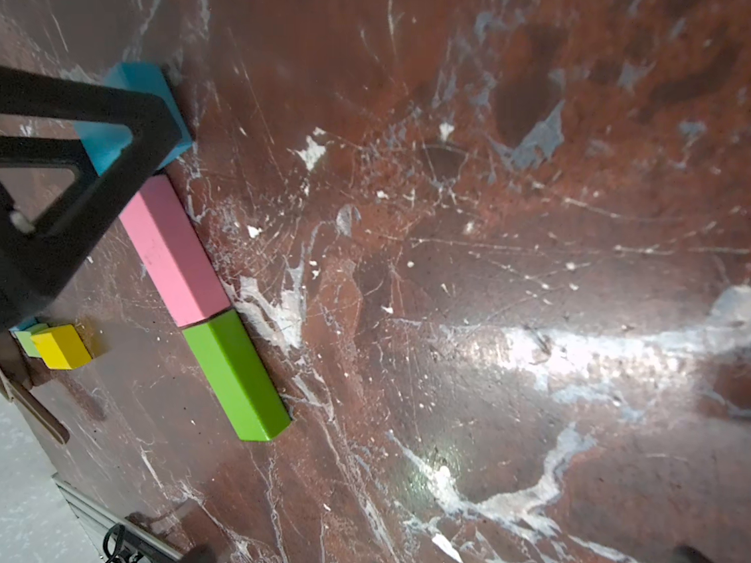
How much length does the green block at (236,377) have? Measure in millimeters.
60 millimeters.
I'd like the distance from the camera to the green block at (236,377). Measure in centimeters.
20.6 centimeters.
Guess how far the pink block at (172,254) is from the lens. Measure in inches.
7.6 inches.
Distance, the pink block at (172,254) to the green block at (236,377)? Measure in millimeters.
57 millimeters.
